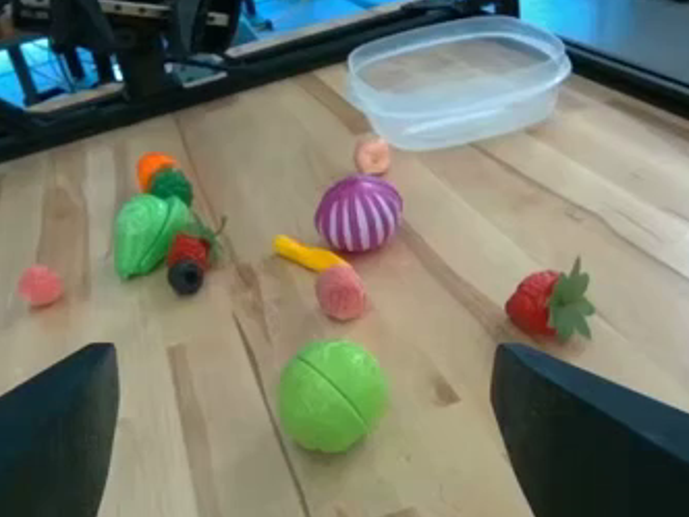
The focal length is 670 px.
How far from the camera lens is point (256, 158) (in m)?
0.598

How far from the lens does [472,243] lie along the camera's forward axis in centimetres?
44.0

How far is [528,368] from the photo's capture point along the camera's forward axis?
10.9 centimetres

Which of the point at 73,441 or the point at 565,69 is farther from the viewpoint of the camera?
the point at 565,69

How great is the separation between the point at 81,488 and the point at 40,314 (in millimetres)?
404

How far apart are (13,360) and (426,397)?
0.842ft

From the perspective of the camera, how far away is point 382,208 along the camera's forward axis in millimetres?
432

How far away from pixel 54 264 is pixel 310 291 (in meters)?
0.214

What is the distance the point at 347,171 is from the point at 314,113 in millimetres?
139

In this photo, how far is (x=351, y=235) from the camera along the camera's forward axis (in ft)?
1.408

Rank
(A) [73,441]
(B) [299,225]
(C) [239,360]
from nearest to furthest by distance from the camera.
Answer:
(A) [73,441]
(C) [239,360]
(B) [299,225]

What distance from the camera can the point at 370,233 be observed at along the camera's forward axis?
429 millimetres

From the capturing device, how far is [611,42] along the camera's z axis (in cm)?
299.7

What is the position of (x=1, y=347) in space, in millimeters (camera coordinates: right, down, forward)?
(-225, 59, 418)

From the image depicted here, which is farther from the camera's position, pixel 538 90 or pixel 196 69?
pixel 196 69

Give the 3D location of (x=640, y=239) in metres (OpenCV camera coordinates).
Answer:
(0.171, -0.011, 0.418)

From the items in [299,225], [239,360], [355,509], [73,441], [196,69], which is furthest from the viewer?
[196,69]

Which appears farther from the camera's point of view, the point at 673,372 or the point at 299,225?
the point at 299,225

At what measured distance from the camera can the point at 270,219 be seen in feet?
1.656

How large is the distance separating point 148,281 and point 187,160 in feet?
0.635

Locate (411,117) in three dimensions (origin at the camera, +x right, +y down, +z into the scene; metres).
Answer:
(0.050, -0.109, 0.532)

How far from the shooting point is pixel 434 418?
324 mm

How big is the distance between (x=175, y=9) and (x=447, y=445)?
1.384ft
